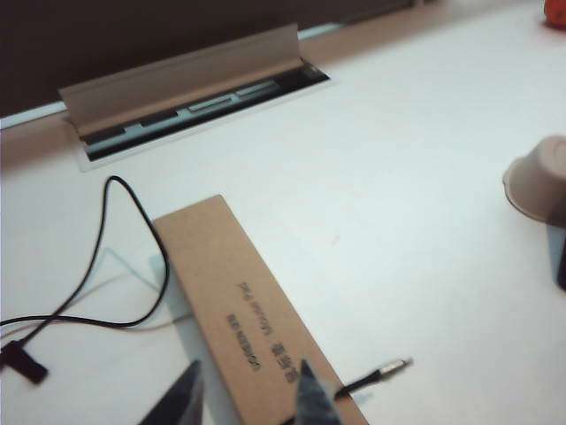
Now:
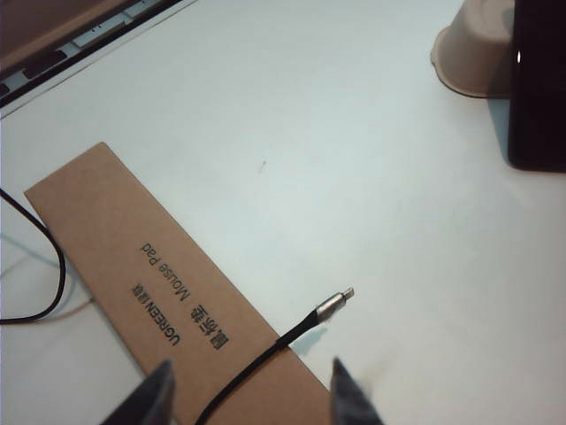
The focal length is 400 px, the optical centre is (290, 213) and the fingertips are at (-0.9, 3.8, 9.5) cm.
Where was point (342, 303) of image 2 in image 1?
[401, 369]
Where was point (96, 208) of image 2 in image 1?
[208, 245]
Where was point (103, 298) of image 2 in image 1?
[202, 318]
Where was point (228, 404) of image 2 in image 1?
out of view
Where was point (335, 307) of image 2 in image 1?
[395, 371]
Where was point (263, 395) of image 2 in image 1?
out of view
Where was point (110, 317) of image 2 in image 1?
[206, 335]
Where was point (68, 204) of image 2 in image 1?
[185, 237]
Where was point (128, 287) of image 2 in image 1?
[224, 314]
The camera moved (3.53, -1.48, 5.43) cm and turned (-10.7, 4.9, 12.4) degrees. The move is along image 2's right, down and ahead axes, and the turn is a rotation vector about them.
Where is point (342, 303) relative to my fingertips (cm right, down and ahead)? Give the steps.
Same point in image 1: (401, 369)
Lens distortion: small
Without the rotation = (401, 369) rotated by (10.7, -4.9, -12.4) degrees = (382, 264)
Shift in x = 382 − 342 = 40 px
Pixels from centre = 382 − 290 = 92 px
Depth = (focal length × move right − pixels from centre × move ahead) ÷ shift = (400 × 3.53 − 92 × 5.43) ÷ 40 = (1412 − 499.56) ÷ 40 = 912.44 ÷ 40 = 22.8 cm
Right of the camera = (x − centre x) × depth ÷ focal length = (342 − 290) × 22.8 ÷ 400 = 3.0 cm
Down from the camera = (y − centre y) × depth ÷ focal length = (303 − 213) × 22.8 ÷ 400 = 5.1 cm
Offset = (right, down, depth) − fingertips = (3.0, 5.1, 22.8) − (-0.9, 3.8, 9.5) = (3.9, 1.3, 13.3) cm
If I closed now, would that point be between the fingertips? no
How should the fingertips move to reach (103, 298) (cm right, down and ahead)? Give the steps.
Same point in image 1: (202, 318)
Lens distortion: small
Without the rotation = (202, 318) rotated by (10.7, -4.9, -12.4) degrees = (186, 263)
Shift in x = 186 − 103 = 83 px
Pixels from centre = 186 − 290 = -104 px
Depth = (focal length × move right − pixels from centre × move ahead) ÷ shift = (400 × 3.53 − (-104) × 5.43) ÷ 83 = (1412 − (-564.72)) ÷ 83 = 1976.72 ÷ 83 = 23.8 cm
Right of the camera = (x − centre x) × depth ÷ focal length = (103 − 290) × 23.8 ÷ 400 = -11.1 cm
Down from the camera = (y − centre y) × depth ÷ focal length = (298 − 213) × 23.8 ÷ 400 = 5.1 cm
Offset = (right, down, depth) − fingertips = (-11.1, 5.1, 23.8) − (-0.9, 3.8, 9.5) = (-10.2, 1.3, 14.3) cm
If I closed now, would that point be between the fingertips? no
